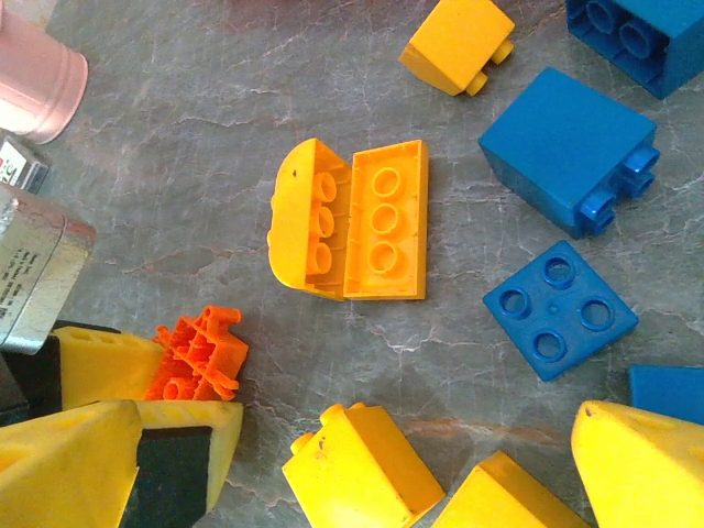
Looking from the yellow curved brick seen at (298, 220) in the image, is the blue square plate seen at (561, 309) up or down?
down

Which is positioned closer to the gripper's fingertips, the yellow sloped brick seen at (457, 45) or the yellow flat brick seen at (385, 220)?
the yellow flat brick

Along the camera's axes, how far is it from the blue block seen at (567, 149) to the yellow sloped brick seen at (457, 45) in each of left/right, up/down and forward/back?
left by 2.3 cm, up by 5.1 cm, forward by 4.0 cm

